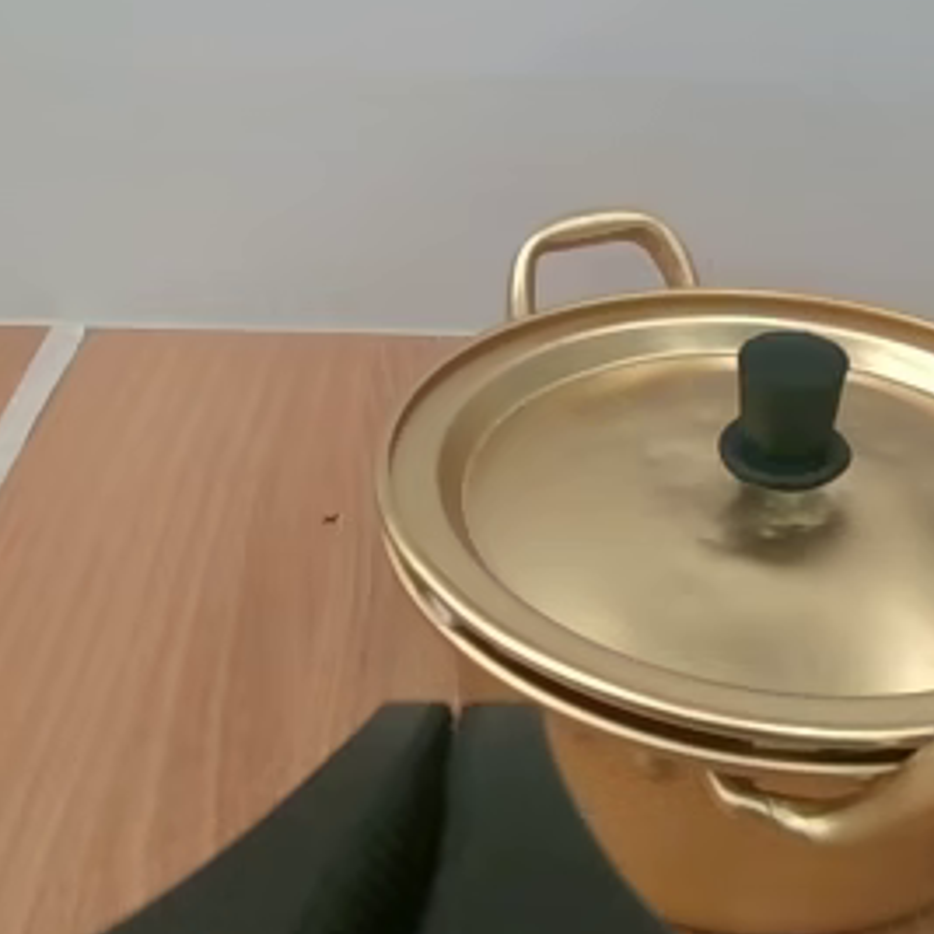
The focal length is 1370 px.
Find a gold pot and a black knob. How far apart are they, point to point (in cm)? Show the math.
Gold pot: at (834, 582), depth ≈ 25.9 cm
Black knob: at (785, 446), depth ≈ 28.1 cm
Offset across the image ≈ 2.6 cm
Depth offset = 28.1 − 25.9 = 2.2 cm
Straight-line distance = √(offset across the image² + depth offset²) = √(2.6² + 2.2²) = 3.4 cm
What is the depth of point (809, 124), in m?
0.463
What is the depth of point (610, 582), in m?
0.260
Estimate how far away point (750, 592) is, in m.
0.256
